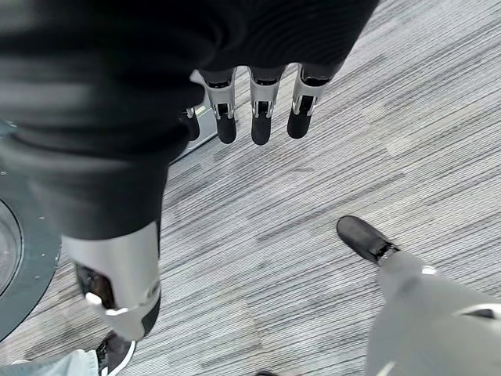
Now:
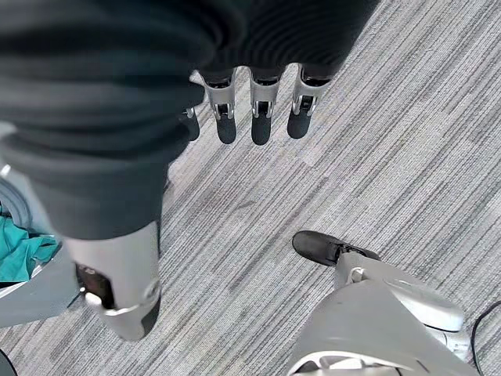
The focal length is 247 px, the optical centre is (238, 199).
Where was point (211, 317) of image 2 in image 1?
[232, 256]
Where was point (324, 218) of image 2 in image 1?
[381, 213]
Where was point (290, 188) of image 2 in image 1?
[358, 170]
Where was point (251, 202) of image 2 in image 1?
[311, 169]
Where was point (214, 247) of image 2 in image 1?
[256, 198]
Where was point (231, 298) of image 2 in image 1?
[256, 247]
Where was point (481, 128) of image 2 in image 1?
out of view
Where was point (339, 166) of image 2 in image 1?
[422, 167]
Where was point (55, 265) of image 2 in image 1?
hidden
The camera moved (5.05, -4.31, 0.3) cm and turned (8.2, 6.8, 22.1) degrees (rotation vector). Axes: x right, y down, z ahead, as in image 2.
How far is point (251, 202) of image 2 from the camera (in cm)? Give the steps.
Same point in image 1: (311, 169)
Lens distortion: small
Without the rotation = (311, 169) rotated by (-8.2, -6.8, -22.1) degrees = (271, 185)
Disparity in x = 271 − 251 = 20 px
Pixels from centre = 271 − 238 = 33 px
Depth = (focal length × move right − pixels from centre × move ahead) ÷ disparity = (247 × 5.05 − 33 × 0.3) ÷ 20 = (1247.35 − 9.9) ÷ 20 = 1237.45 ÷ 20 = 61.9 cm
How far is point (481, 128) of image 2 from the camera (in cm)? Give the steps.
Same point in image 1: out of view, so can't triangulate
Depth by eye ≈ 51.7 cm
